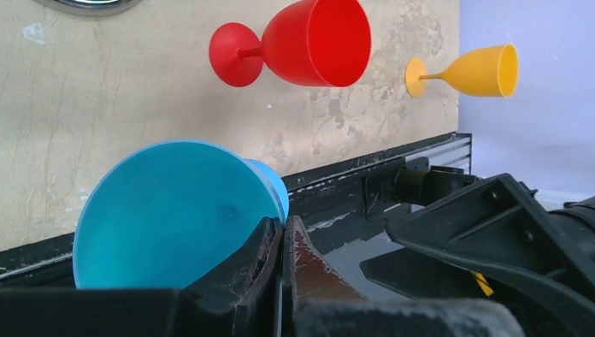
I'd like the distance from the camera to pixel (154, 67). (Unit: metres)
Approximately 0.377 metres.
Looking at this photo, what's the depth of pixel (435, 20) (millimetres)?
I'd estimate 714 millimetres.
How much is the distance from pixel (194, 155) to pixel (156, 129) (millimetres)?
Best guess: 250 millimetres.
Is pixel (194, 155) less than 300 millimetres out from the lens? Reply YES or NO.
YES.
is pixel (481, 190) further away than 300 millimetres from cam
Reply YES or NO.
NO.
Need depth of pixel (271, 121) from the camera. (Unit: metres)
It's 0.484 metres away.
